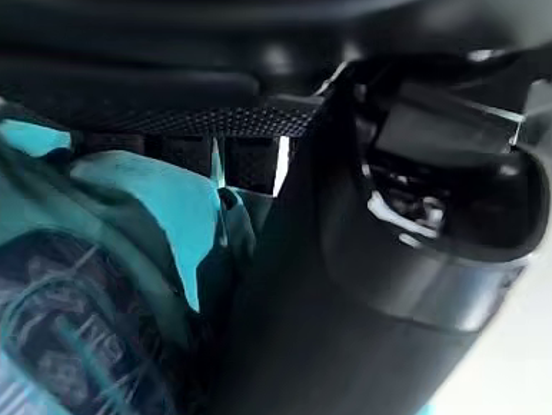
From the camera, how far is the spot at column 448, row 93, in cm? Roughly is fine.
6 centimeters
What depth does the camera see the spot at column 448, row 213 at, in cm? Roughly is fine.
6 centimeters
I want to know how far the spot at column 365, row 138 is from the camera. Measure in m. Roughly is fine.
0.06 meters
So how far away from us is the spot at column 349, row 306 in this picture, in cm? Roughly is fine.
7 centimeters
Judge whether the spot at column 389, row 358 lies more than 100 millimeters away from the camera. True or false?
False
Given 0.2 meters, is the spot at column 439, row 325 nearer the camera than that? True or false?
True
